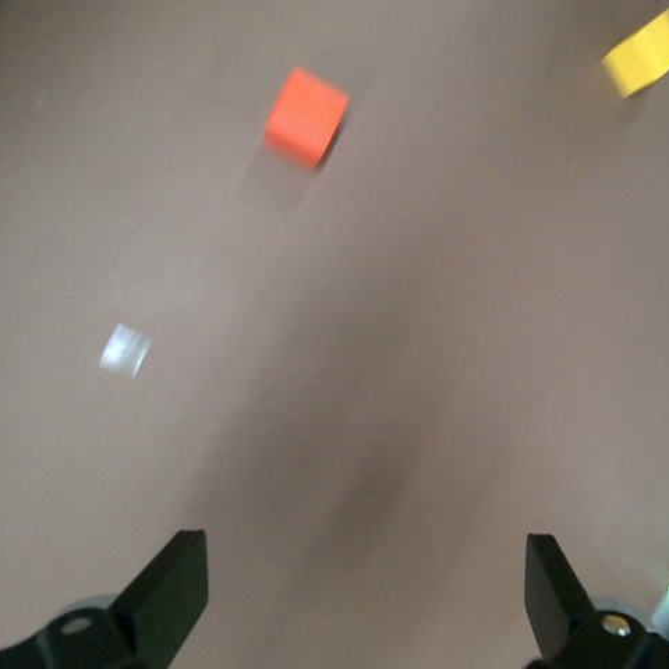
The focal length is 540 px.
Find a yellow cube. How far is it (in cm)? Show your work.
Position in the image: (647, 52)
Opposite edges: (634, 34), (664, 75)
Size in pixels = √((664 - 634)² + (75 - 34)²) = 51 px
True size ≈ 5.2 cm
Depth = focal length · true size / size in pixels = 540 · 5.2 / 51 = 55.1 cm
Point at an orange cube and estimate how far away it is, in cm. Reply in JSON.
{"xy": [304, 116], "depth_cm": 43.7}
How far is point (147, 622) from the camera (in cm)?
11.5
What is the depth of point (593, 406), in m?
0.59
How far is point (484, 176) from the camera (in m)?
0.54
